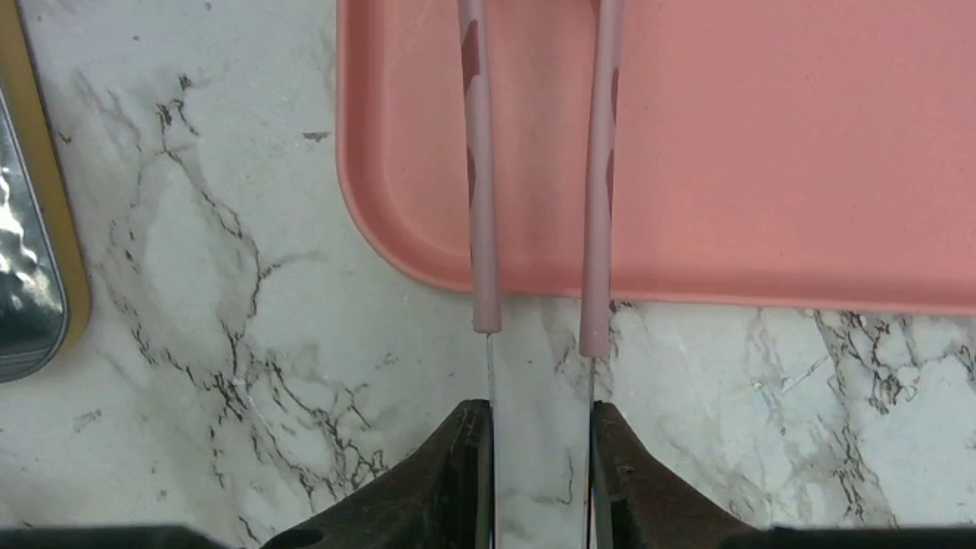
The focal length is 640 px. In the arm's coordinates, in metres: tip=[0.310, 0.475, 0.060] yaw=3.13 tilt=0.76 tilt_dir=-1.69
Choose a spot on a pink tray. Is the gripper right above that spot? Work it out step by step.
Pink tray: pixel (880, 126)
Where the gripper would land: (534, 381)
Gap right in the image ≈ 0.100 m
Gap up in the image ≈ 0.072 m
Image right, in the arm's axes = (cos(yaw), sin(yaw)) = (cos(3.13), sin(3.13)) = (-1.000, 0.012)
Image up, in the arm's axes = (-sin(yaw), cos(yaw)) = (-0.012, -1.000)
Move = gap right · image right + gap up · image up = 0.100 · (-1.000, 0.012) + 0.072 · (-0.012, -1.000) = (-0.101, -0.071) m
Goal = tip + move = (0.310, 0.475) + (-0.101, -0.071) = (0.209, 0.404) m
Distance to move = √((-0.101)² + (-0.071)²) = 0.123 m
Lined up (within 0.02 m)? 0.123 ≥ 0.02, so no
